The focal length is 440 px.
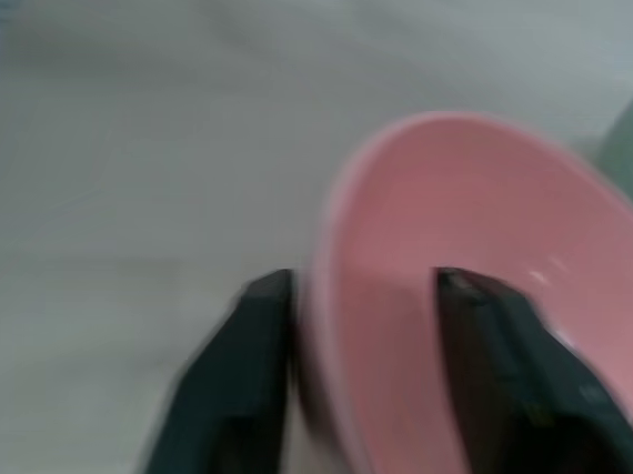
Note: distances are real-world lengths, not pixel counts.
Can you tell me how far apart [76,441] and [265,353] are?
7.3 cm

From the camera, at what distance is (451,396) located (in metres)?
0.080

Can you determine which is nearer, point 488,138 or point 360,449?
point 360,449

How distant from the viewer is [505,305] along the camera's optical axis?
7.2 cm

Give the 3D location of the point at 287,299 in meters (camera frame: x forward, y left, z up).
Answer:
(0.075, 0.005, -0.011)

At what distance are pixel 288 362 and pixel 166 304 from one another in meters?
0.068

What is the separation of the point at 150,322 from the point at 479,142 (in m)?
0.105

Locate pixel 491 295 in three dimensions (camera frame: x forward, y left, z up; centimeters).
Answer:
(7.5, -3.0, -1.0)

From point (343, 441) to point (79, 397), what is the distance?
7.7cm

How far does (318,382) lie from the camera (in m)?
0.073

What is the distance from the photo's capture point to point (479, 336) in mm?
71

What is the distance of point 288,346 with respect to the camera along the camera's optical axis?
73 millimetres

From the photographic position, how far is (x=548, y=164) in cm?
13.4

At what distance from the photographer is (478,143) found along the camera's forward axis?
0.119 metres

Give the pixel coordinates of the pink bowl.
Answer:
(463,208)

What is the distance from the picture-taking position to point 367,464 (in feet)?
0.227

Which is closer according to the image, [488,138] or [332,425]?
[332,425]
